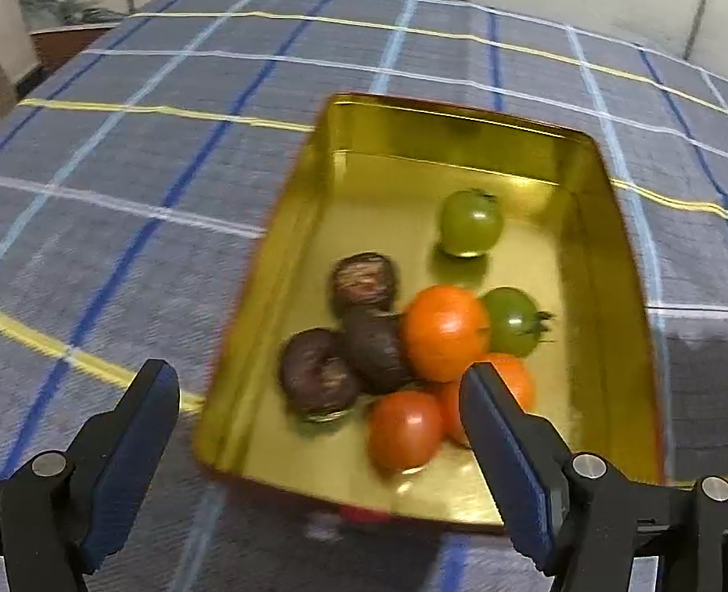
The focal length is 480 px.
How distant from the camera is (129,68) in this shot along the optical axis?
0.396 m

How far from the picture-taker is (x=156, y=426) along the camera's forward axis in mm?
93

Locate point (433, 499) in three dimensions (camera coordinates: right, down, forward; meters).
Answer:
(0.031, 0.087, 0.192)

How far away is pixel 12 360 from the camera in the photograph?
0.209 m

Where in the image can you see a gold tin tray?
(623,258)

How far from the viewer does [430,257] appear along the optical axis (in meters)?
0.269

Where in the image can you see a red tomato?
(404,431)

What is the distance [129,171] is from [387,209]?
183mm

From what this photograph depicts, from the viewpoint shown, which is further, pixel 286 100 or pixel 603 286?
pixel 286 100

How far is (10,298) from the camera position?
0.231 m

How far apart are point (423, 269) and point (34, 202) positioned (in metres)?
0.272

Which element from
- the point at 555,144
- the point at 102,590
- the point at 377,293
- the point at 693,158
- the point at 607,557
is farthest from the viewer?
the point at 693,158

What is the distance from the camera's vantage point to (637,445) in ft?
0.563

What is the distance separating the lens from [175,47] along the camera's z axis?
422 mm

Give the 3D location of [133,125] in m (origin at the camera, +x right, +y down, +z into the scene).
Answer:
(-0.184, -0.134, 0.335)

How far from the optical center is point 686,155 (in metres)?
0.351

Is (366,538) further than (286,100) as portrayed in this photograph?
No

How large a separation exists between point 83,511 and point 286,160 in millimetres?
281

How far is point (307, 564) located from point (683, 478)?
0.184m
